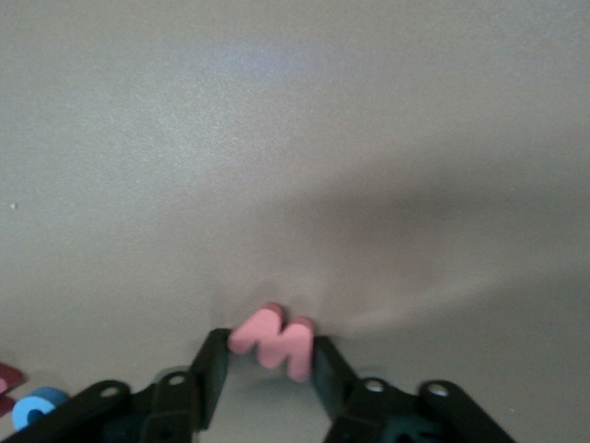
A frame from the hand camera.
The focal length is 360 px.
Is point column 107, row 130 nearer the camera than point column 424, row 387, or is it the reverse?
point column 424, row 387
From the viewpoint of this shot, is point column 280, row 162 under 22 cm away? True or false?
true
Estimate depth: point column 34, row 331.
16.9 cm
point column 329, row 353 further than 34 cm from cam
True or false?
false
